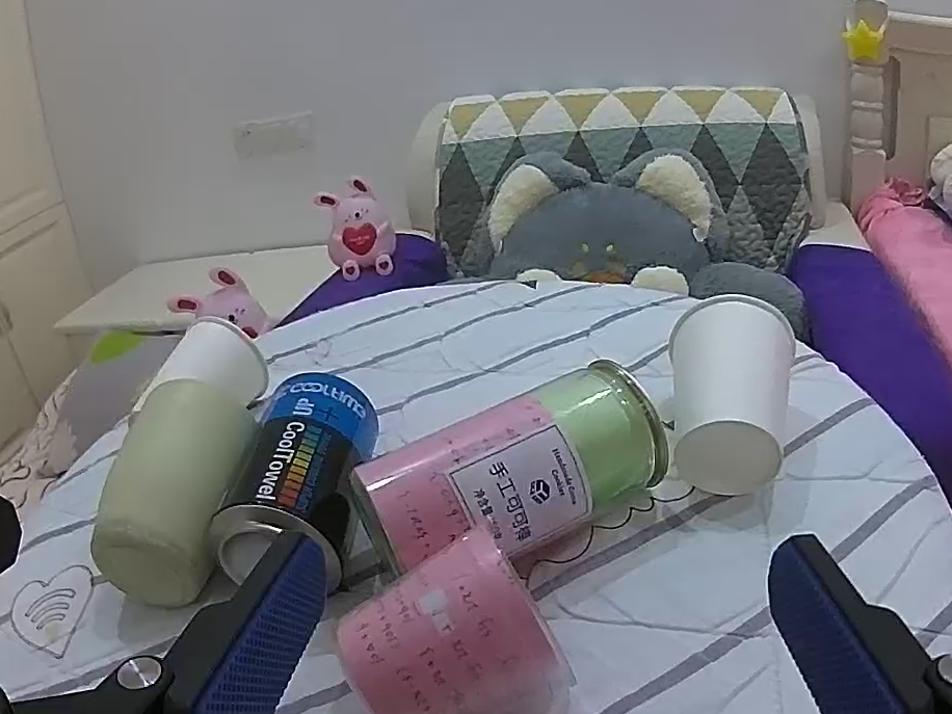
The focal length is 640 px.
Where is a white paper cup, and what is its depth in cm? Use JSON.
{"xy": [731, 347], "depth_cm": 30.6}
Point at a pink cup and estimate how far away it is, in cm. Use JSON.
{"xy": [453, 642], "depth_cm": 18.7}
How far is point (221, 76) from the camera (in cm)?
127.2
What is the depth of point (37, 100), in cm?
139.2
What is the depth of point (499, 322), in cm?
48.0
